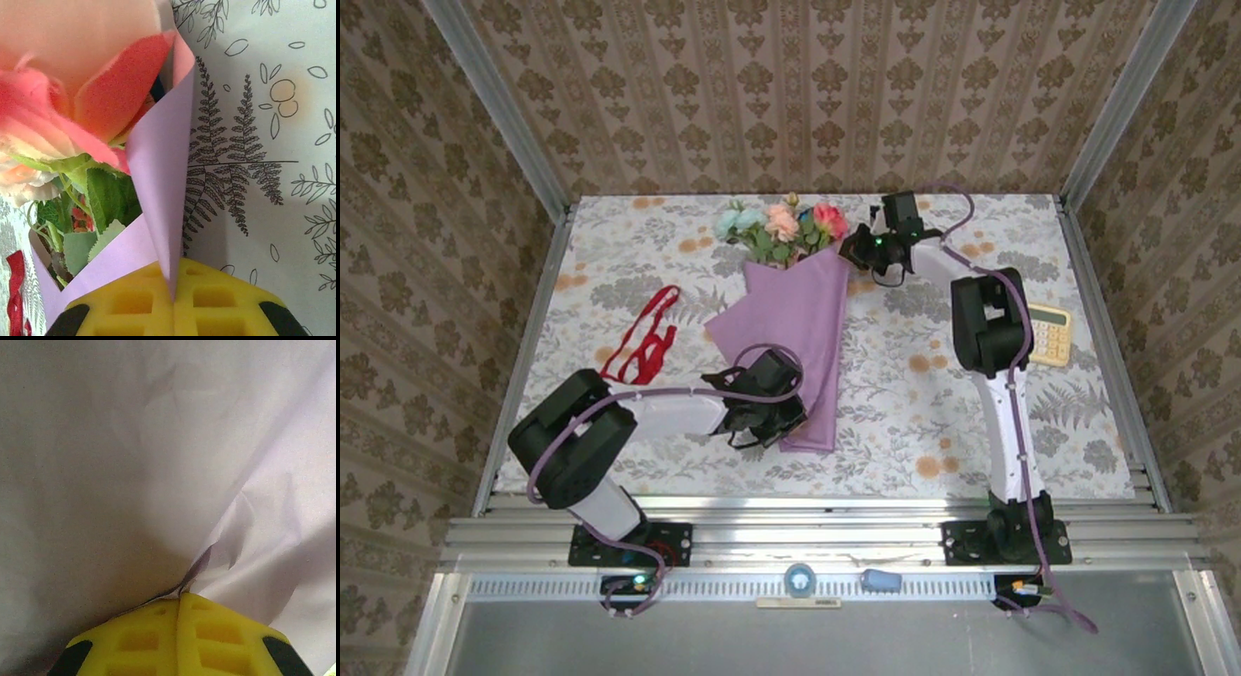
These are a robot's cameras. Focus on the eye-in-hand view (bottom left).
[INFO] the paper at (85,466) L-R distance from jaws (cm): 1.9 to the left
